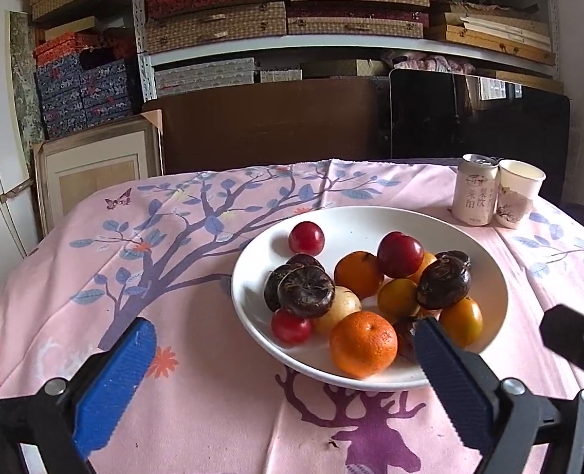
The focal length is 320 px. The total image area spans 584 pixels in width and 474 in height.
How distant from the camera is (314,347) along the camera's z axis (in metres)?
0.23

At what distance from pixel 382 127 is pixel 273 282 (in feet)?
3.34

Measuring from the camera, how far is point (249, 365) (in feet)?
0.75

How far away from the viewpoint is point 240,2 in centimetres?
86.3

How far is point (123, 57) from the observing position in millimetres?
1036

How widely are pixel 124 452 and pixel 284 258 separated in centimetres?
24.5

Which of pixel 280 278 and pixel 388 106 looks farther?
pixel 388 106

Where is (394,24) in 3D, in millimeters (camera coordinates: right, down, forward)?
(389, -794, 949)

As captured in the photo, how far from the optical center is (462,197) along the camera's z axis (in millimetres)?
385

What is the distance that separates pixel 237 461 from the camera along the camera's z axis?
161 mm

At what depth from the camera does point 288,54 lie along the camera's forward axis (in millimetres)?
1124

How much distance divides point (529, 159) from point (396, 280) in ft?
4.33

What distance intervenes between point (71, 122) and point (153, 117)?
493 mm

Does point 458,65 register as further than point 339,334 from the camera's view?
Yes

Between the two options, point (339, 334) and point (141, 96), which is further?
point (141, 96)

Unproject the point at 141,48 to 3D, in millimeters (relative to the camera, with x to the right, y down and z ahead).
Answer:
(-564, -714, 940)

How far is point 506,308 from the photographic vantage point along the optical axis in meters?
0.21

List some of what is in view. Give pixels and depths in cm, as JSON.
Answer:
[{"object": "red plums", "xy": [399, 254], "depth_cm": 24.7}, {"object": "satin metal can", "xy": [475, 195], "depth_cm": 36.9}, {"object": "orange", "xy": [362, 345], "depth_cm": 18.9}, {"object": "paper cup", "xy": [516, 193], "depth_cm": 34.3}, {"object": "matt pink printed cloth", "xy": [196, 409], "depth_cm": 19.6}, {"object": "glossy white ceramic-looking plate", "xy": [488, 276], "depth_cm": 26.2}]
